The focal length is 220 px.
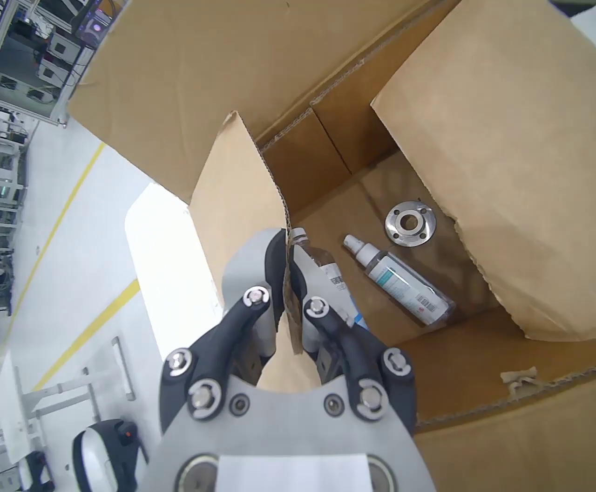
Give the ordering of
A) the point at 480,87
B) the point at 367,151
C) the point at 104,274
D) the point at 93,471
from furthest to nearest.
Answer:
the point at 104,274, the point at 93,471, the point at 367,151, the point at 480,87

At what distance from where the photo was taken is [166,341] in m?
0.480

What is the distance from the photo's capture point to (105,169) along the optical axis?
1.903 meters

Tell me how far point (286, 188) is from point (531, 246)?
0.234 metres

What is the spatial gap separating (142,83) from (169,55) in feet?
0.091

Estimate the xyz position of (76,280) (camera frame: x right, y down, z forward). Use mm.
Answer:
(-2088, 317, 2063)

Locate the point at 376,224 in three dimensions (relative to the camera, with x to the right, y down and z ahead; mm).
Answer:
(117, -32, 297)

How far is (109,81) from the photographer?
14.1 centimetres

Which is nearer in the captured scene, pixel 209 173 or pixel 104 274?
pixel 209 173

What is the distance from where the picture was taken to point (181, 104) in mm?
166

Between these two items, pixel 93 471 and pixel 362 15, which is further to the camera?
pixel 93 471

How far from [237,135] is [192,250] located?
0.337 m

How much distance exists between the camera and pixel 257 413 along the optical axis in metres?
0.056

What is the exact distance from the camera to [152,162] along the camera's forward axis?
0.630ft

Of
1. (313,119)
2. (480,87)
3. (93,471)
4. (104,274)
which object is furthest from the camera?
(104,274)

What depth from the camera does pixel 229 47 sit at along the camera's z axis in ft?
0.487

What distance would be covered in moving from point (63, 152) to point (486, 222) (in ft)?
12.608

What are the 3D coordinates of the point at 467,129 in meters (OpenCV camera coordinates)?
(0.130, -0.087, 0.155)

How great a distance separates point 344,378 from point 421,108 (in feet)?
0.696

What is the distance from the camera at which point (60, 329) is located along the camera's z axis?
7.232ft

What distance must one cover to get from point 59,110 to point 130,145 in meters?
3.630

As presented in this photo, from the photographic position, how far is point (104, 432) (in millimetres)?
1337

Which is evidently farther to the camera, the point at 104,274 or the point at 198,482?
the point at 104,274
